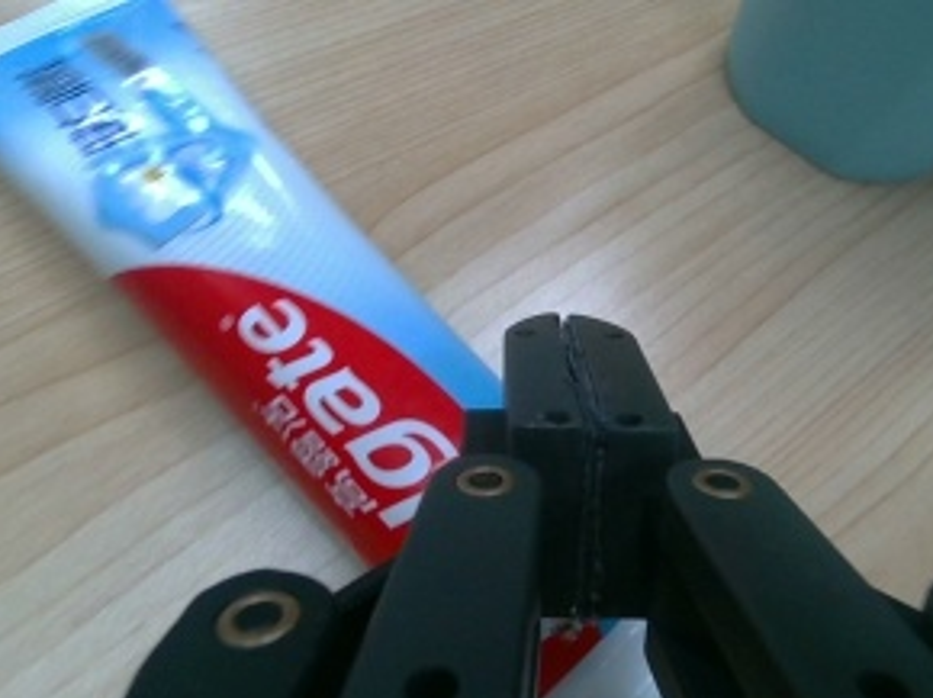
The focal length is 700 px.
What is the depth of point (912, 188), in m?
0.19
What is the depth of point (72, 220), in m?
0.13
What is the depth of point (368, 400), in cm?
11.8
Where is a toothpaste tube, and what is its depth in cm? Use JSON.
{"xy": [239, 275], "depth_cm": 12.2}
